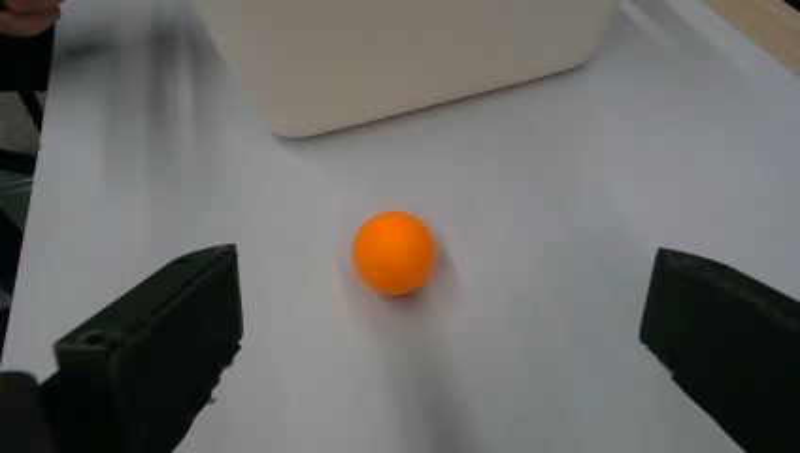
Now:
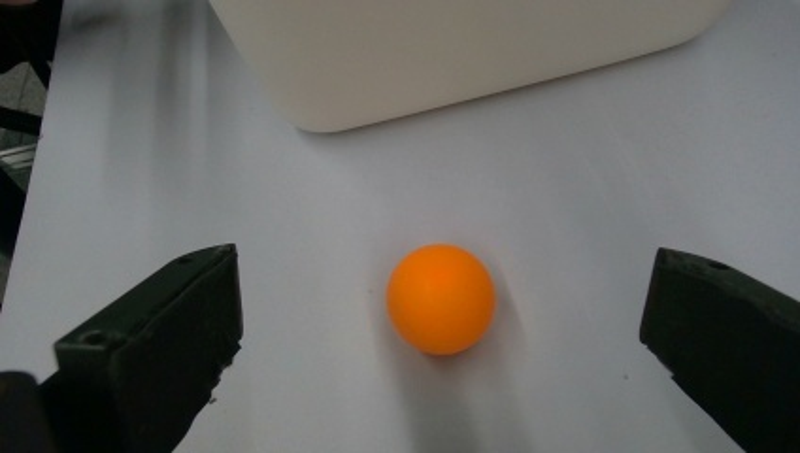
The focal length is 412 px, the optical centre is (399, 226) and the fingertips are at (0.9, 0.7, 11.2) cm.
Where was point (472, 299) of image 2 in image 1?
[417, 249]
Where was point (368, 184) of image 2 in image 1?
[336, 177]
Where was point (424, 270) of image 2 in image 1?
[380, 229]
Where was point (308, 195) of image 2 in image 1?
[286, 188]
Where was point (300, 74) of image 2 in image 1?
[280, 85]
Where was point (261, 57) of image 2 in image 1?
[248, 71]
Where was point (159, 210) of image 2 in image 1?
[155, 206]
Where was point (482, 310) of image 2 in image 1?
[425, 258]
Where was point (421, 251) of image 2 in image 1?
[378, 217]
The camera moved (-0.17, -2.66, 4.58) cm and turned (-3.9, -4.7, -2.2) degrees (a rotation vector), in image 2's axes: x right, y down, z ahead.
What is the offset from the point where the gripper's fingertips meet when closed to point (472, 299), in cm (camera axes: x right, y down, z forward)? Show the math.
In image 1: (417, 249)
Lens distortion: small
With the camera's turn undone = (417, 249) rotated by (3.9, 4.7, 2.2) degrees = (451, 222)
Parallax in y = 222 − 299 = -77 px
Pixels from centre = 222 − 226 = -4 px
Depth = (focal length × move down − pixels from centre × move ahead) / parallax = (412 × (-2.66) − (-4) × 4.58) / (-77) = (-1095.92 − (-18.32)) / (-77) = -1077.6 / (-77) = 14.0 cm
Right of the camera = (x − centre x) × depth / focal length = (472 − 399) × 14.0 / 412 = 2.5 cm
Down from the camera = (y − centre y) × depth / focal length = (299 − 226) × 14.0 / 412 = 2.5 cm
From the fingertips = (right, down, depth) − fingertips = (2.5, 2.5, 14.0) − (0.9, 0.7, 11.2) = (1.6, 1.8, 2.8) cm
Would the fingertips close on that exact spot? no
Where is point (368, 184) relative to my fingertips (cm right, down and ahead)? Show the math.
In image 1: (336, 177)
Lens distortion: small
With the camera's turn undone = (336, 177) rotated by (3.9, 4.7, 2.2) degrees = (372, 147)
Parallax in y = 147 − 184 = -37 px
Pixels from centre = 147 − 226 = -79 px
Depth = (focal length × move down − pixels from centre × move ahead) / parallax = (412 × (-2.66) − (-79) × 4.58) / (-37) = (-1095.92 − (-361.82)) / (-37) = -734.1 / (-37) = 19.8 cm
Right of the camera = (x − centre x) × depth / focal length = (368 − 399) × 19.8 / 412 = -1.5 cm
Down from the camera = (y − centre y) × depth / focal length = (184 − 226) × 19.8 / 412 = -2.0 cm
From the fingertips = (right, down, depth) − fingertips = (-1.5, -2.0, 19.8) − (0.9, 0.7, 11.2) = (-2.4, -2.7, 8.6) cm
Would the fingertips close on that exact spot? no
